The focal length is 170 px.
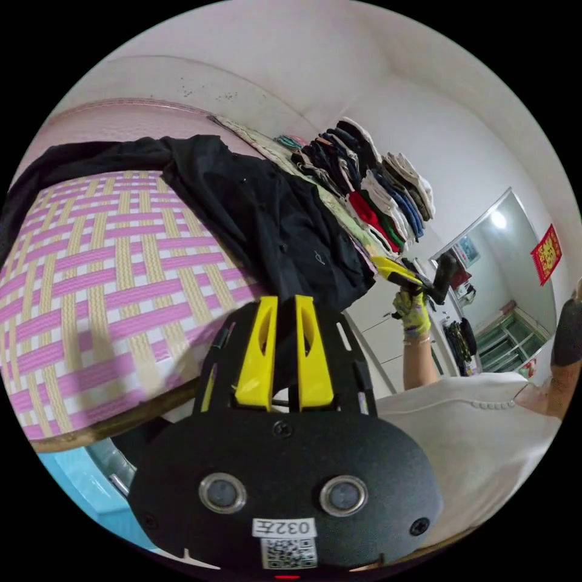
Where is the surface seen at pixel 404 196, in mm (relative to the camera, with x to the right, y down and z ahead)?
(454, -409, 526)

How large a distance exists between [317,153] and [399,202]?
49.9 cm

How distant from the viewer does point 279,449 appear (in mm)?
40

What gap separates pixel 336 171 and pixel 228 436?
42.42 inches

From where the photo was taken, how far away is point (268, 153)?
74.8 centimetres

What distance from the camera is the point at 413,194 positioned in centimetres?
51.8

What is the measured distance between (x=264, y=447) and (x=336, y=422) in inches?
0.98

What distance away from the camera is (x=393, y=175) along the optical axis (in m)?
0.535

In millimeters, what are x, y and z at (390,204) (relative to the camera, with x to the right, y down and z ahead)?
(397, -376, 564)

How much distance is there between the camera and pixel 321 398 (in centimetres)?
6.1

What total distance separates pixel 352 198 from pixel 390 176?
0.688 feet

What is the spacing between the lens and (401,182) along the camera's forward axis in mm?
518

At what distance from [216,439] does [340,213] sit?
2.569ft

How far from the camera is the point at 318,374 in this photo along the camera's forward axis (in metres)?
0.070

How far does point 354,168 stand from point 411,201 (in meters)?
0.440

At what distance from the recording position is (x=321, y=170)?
74.6 cm

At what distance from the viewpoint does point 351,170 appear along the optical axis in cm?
78.1

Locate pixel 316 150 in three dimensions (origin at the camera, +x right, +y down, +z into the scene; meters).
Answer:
(0.132, -0.785, 0.702)
